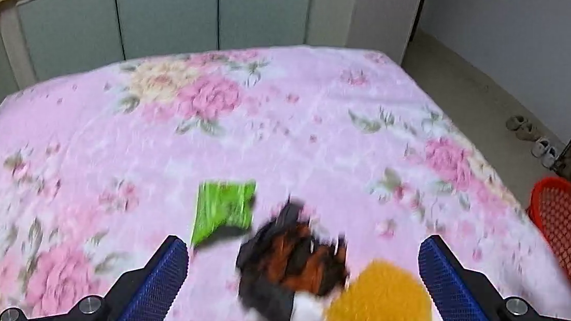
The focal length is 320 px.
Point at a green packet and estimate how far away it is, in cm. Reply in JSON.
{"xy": [225, 203], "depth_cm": 24.9}
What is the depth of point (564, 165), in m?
1.37
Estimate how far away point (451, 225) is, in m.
0.28
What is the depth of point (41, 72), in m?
0.83
